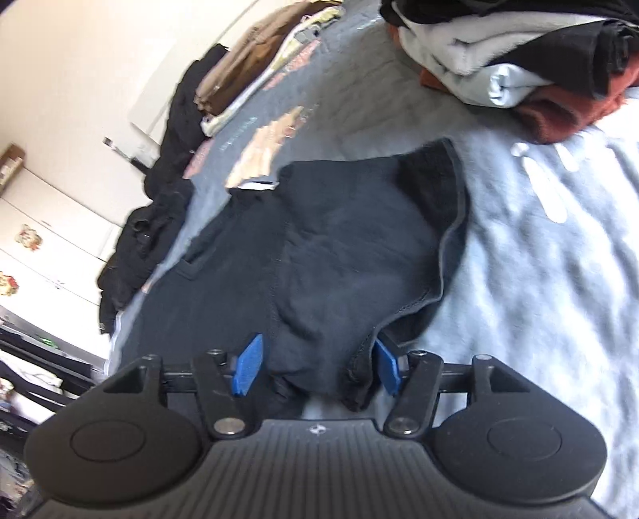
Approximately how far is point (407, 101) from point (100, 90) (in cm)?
204.4

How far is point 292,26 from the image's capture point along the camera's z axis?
87.0cm

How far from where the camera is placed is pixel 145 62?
1.194m

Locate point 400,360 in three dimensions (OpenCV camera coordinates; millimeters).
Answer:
(29, 31, 95)

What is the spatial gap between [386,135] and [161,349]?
44.4cm

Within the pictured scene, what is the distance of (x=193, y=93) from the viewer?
1015 millimetres

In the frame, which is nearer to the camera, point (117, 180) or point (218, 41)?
point (218, 41)

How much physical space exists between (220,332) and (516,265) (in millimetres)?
281

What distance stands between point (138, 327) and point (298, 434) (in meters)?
0.628

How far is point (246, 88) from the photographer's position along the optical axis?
0.985 meters

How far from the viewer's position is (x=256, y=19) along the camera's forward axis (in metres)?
1.032

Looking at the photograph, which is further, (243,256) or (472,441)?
(243,256)

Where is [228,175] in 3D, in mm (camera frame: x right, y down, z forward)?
(-201, -213, 639)

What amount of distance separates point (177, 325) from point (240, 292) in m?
0.193

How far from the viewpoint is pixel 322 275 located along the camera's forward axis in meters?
0.212

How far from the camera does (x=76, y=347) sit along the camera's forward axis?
163.8cm

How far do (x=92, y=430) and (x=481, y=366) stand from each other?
10.7 centimetres

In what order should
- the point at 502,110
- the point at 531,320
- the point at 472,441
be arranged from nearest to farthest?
the point at 472,441, the point at 531,320, the point at 502,110

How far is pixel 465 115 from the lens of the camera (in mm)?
199

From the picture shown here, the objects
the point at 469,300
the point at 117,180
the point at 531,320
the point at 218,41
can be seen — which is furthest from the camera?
the point at 117,180

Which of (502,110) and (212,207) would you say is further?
(212,207)

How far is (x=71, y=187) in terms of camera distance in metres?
1.885

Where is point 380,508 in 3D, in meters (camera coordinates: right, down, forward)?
(0.011, 0.041, 0.038)
